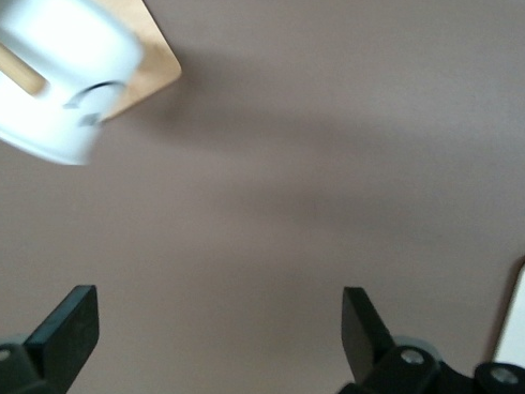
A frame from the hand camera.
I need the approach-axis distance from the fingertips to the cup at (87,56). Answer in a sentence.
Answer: The gripper's remaining advance to be level with the cup is 7.5 cm.
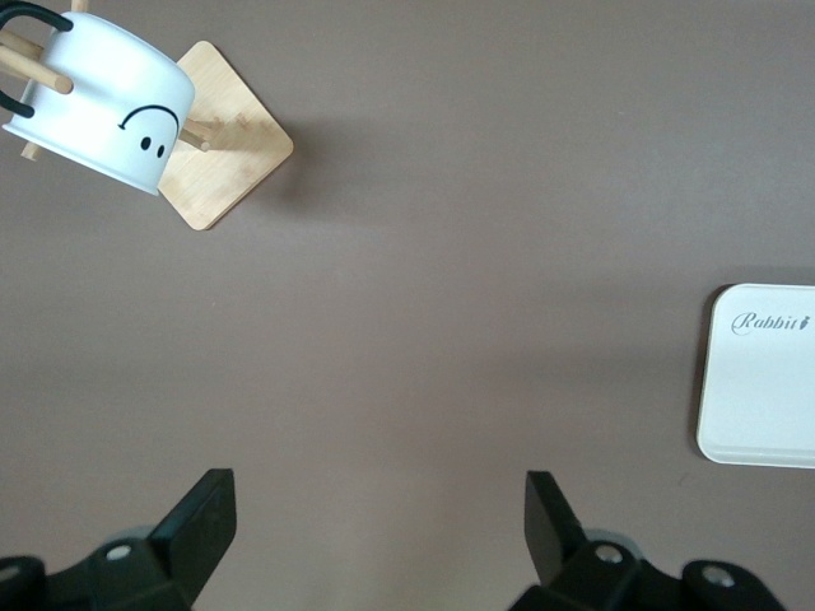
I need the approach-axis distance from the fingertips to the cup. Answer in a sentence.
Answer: The gripper's remaining advance to be level with the cup is 16.0 cm.
